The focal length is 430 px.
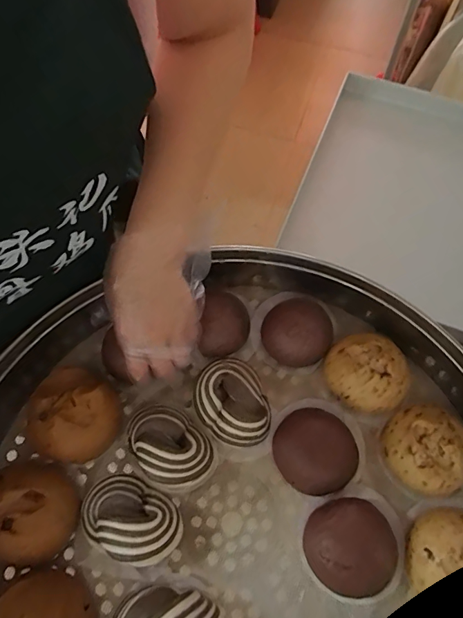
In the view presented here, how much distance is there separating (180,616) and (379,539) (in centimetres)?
17.8

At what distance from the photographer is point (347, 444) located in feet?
1.325

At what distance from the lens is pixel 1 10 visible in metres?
0.182

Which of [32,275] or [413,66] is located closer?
[32,275]

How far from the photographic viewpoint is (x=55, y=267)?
13.40 inches

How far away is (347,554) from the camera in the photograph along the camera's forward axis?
0.355 metres

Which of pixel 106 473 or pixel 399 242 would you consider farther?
pixel 399 242

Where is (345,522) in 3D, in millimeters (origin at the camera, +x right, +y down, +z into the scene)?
(99, 184, 367)

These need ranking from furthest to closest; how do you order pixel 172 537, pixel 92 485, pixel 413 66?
pixel 413 66 → pixel 92 485 → pixel 172 537

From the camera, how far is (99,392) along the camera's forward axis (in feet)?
1.364

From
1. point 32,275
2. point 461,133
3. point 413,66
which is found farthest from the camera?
point 413,66

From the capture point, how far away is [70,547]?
401 millimetres

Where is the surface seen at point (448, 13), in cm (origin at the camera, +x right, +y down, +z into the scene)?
(46.6, -63.5, 91.6)

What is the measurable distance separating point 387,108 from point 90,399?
579 millimetres

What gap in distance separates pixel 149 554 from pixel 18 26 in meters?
0.378

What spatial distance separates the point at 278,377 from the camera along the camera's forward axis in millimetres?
476

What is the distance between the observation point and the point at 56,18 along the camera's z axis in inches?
7.78

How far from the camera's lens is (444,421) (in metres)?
0.391

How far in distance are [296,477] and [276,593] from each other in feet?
0.336

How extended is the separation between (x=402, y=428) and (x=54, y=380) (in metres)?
0.339

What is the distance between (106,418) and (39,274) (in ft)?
0.535

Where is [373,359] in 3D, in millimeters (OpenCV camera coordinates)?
(139, 50, 418)

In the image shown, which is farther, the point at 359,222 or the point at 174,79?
the point at 359,222
